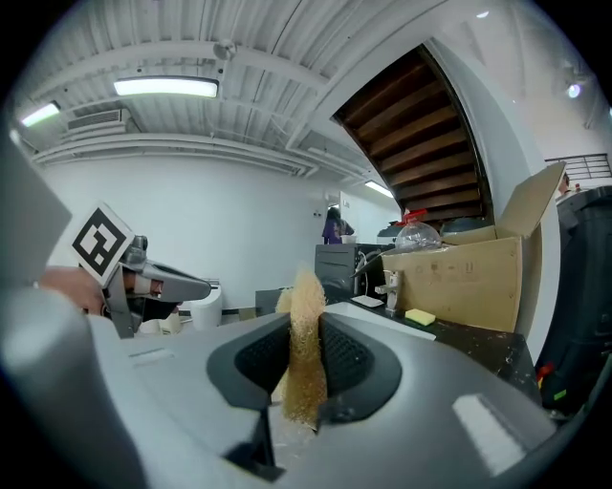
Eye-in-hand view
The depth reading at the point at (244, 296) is 2.12 m.
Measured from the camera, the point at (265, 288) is 2.32 m away.
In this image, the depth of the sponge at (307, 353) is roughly 0.09 m.
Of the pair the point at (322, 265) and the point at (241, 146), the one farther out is the point at (241, 146).
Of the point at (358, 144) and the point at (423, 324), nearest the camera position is the point at (423, 324).
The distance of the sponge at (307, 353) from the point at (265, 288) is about 2.46 m.
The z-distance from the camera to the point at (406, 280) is 0.50 m.
